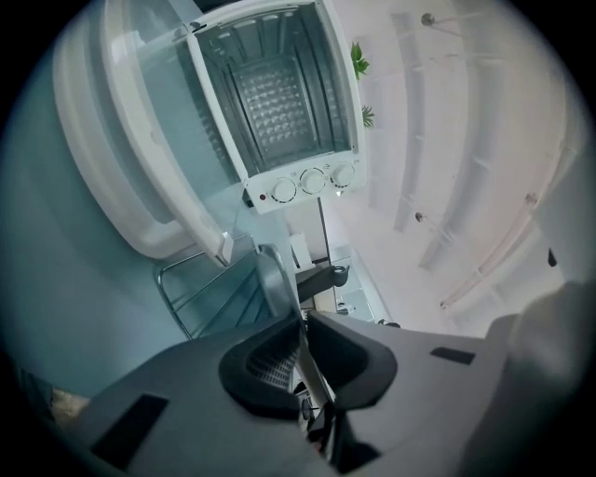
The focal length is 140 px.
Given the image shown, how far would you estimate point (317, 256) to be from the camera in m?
1.229

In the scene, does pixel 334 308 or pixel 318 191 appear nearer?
pixel 318 191

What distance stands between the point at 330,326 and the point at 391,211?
14.804 feet

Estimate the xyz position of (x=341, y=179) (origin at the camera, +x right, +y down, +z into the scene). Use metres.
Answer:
(0.083, -0.125, 0.261)

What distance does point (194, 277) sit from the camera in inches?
4.52

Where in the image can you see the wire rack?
(220, 301)

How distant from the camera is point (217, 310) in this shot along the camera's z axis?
0.435 ft

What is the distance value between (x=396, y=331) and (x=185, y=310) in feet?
0.503

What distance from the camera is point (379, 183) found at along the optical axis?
364.6 cm

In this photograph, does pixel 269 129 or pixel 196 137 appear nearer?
pixel 196 137

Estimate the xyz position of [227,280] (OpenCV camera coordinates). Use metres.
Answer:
(-0.094, 0.051, 0.169)

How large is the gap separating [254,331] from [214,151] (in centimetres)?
27.5

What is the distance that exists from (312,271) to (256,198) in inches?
37.09

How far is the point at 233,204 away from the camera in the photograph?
0.800ft

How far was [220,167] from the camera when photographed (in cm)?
21.3

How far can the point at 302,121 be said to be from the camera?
0.371 metres

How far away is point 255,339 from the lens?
65 millimetres

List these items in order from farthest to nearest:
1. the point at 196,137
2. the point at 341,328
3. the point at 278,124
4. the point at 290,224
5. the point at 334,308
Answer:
the point at 334,308
the point at 290,224
the point at 278,124
the point at 196,137
the point at 341,328
